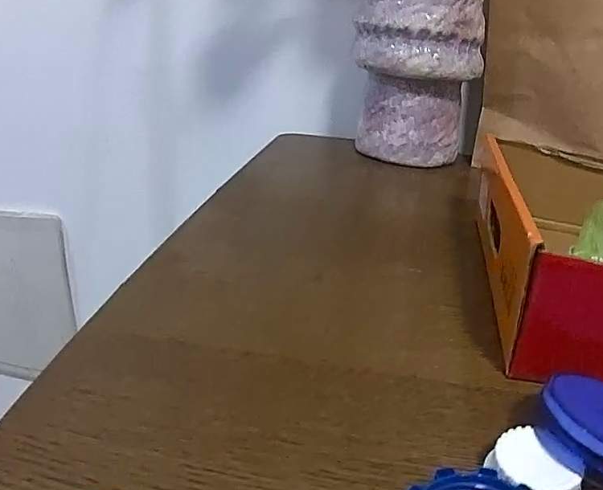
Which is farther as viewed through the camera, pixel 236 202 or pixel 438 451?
pixel 236 202

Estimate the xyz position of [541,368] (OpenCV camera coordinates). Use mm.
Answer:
(116, 56, 268)

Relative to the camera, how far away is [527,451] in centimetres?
20.5

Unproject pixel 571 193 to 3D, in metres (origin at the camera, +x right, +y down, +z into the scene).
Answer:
(0.216, -0.048, 0.451)

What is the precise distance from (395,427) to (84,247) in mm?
730

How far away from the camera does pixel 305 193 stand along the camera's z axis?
50.3 centimetres

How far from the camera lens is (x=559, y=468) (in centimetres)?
19.7

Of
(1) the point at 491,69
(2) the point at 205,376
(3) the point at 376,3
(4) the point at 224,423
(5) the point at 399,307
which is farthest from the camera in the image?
(1) the point at 491,69

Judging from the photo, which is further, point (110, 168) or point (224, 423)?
point (110, 168)

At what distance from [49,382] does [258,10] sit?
0.55 m

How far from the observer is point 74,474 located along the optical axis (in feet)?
0.68

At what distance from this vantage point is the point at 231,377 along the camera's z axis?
271mm

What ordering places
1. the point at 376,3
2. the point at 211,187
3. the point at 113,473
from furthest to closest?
1. the point at 211,187
2. the point at 376,3
3. the point at 113,473

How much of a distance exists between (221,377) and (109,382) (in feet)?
0.17

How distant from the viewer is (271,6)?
0.67 metres

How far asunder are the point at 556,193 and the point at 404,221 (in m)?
0.13

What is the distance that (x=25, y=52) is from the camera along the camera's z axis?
30.04 inches

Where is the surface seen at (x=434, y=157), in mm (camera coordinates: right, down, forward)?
(132, -91, 592)

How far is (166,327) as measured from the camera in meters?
0.31

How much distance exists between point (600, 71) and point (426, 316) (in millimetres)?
392

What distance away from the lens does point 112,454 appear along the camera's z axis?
0.720 feet

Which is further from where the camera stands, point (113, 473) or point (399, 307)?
point (399, 307)

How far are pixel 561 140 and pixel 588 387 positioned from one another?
420 millimetres
